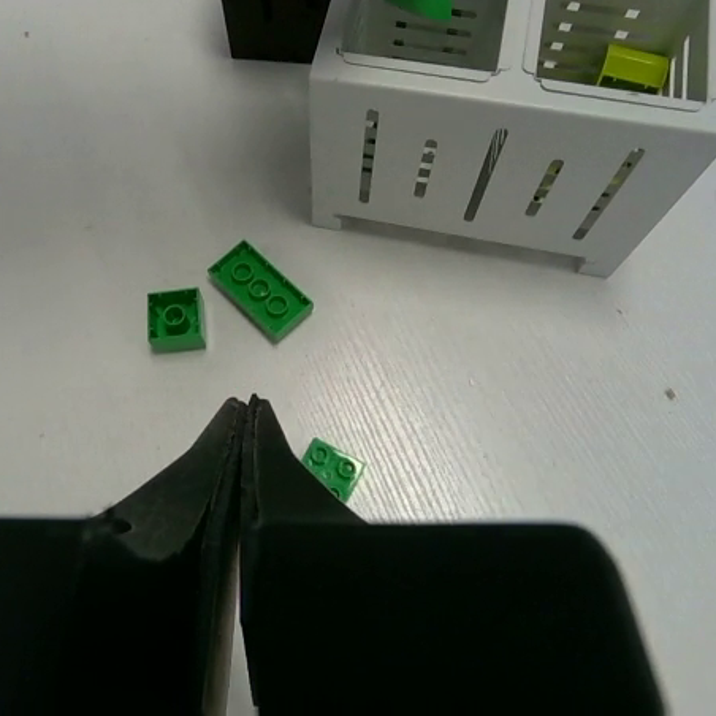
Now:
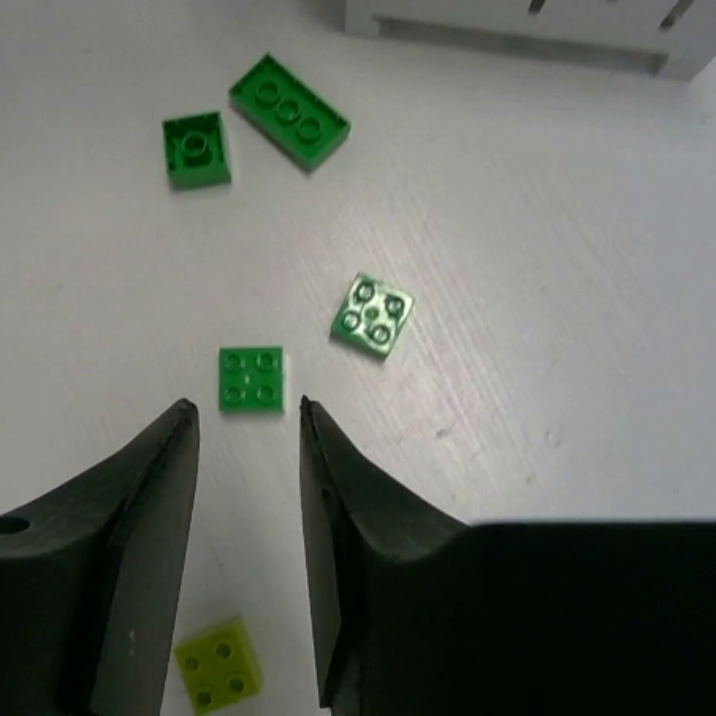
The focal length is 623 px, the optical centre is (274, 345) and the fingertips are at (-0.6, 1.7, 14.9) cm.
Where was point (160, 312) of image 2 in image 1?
[132, 465]
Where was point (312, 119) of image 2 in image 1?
[280, 297]
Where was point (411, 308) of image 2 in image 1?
[361, 472]
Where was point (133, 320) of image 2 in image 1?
[107, 471]
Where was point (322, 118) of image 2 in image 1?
[288, 296]
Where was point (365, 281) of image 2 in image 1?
[319, 446]
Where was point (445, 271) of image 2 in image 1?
[395, 437]
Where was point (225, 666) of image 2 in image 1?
out of view
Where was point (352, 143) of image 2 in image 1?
[315, 319]
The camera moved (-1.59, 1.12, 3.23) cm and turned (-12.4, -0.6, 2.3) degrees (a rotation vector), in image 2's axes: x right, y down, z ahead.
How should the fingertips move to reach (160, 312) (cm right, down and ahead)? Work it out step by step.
Match in image 1: (132, 465)
Lens distortion: small
Without the rotation = (132, 465) rotated by (12.4, 0.6, -2.3) degrees = (144, 334)
Disparity in y = 334 - 312 = 22 px
Pixels from centre = 334 - 345 = -11 px
Depth = (focal length * move down - pixels from centre * move ahead) / disparity = (623 * 1.12 - (-11) * 3.23) / 22 = (697.76 - (-35.53)) / 22 = 733.29 / 22 = 33.3 cm
Right of the camera = (x - centre x) * depth / focal length = (160 - 274) * 33.3 / 623 = -6.1 cm
Down from the camera = (y - centre y) * depth / focal length = (312 - 345) * 33.3 / 623 = -1.8 cm
From the fingertips = (right, down, depth) - fingertips = (-6.1, -1.8, 33.3) - (-0.6, 1.7, 14.9) = (-5.5, -3.5, 18.4) cm
Between the fingers? no
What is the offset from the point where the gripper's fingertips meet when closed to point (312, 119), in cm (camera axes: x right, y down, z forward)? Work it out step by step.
Match in image 1: (280, 297)
Lens distortion: small
Without the rotation = (280, 297) rotated by (12.4, 0.6, -2.3) degrees = (282, 157)
Disparity in y = 157 - 119 = 38 px
Pixels from centre = 157 - 345 = -188 px
Depth = (focal length * move down - pixels from centre * move ahead) / disparity = (623 * 1.12 - (-188) * 3.23) / 38 = (697.76 - (-607.24)) / 38 = 1305 / 38 = 34.3 cm
Right of the camera = (x - centre x) * depth / focal length = (312 - 274) * 34.3 / 623 = 2.1 cm
Down from the camera = (y - centre y) * depth / focal length = (119 - 345) * 34.3 / 623 = -12.4 cm
From the fingertips = (right, down, depth) - fingertips = (2.1, -12.4, 34.3) - (-0.6, 1.7, 14.9) = (2.7, -14.1, 19.4) cm
Between the fingers? no
